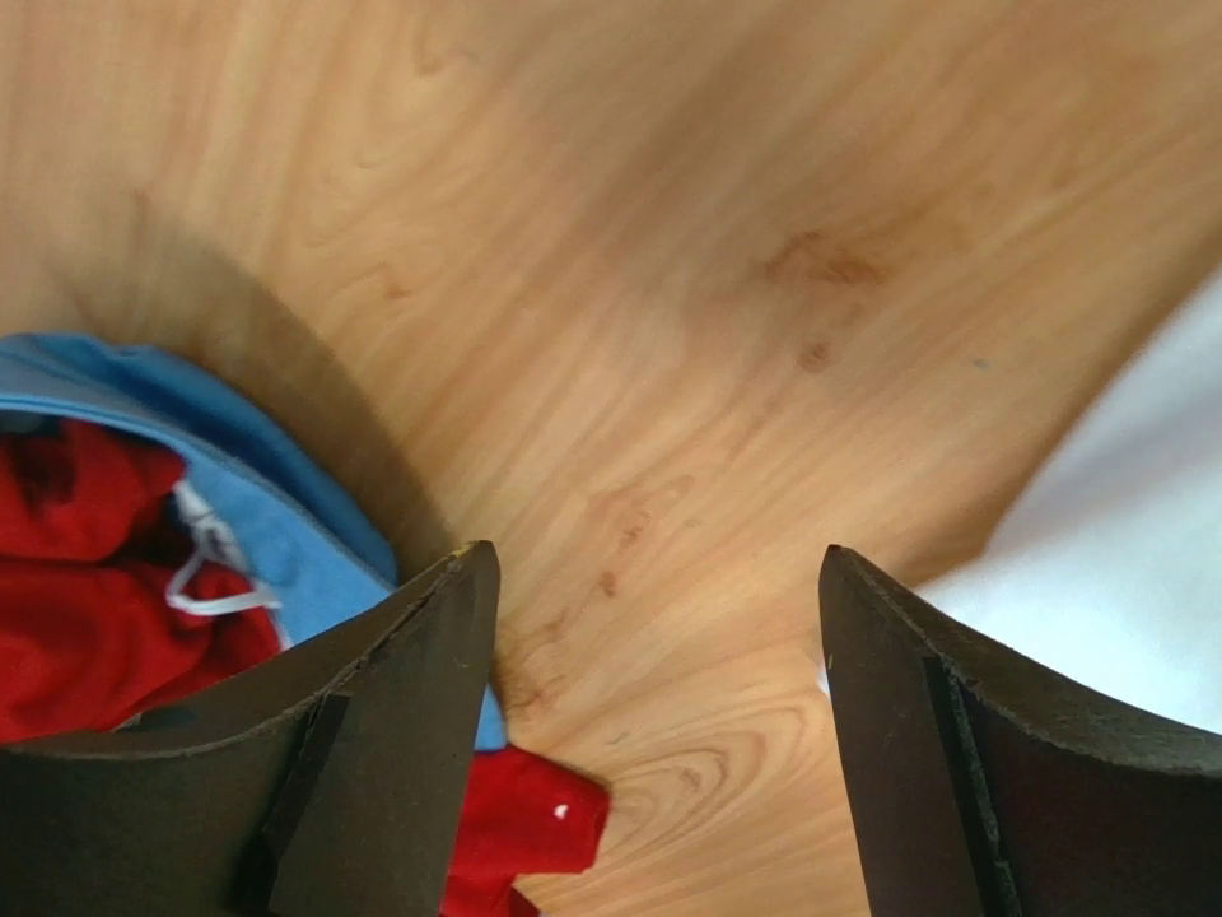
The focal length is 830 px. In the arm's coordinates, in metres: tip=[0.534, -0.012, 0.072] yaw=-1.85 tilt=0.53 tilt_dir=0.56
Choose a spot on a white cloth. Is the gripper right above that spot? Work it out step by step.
White cloth: at (1220, 571)
Going straight down, the gripper lands at: (759, 436)
Error right in the image ≈ 0.100 m
Error up in the image ≈ -0.010 m
Image right, in the arm's axes = (cos(yaw), sin(yaw)) = (cos(-1.85), sin(-1.85)) = (-0.276, -0.961)
Image up, in the arm's axes = (-sin(yaw), cos(yaw)) = (0.961, -0.276)
Move = error right * image right + error up * image up = 0.100 * (-0.276, -0.961) + (-0.010) * (0.961, -0.276) = (-0.037, -0.093) m
Goal = tip + move = (0.534, -0.012) + (-0.037, -0.093) = (0.497, -0.105) m
Distance to move = sqrt((-0.037)^2 + (-0.093)^2) = 0.100 m
Lined up (within 0.02 m)? 0.100 >= 0.02, so no
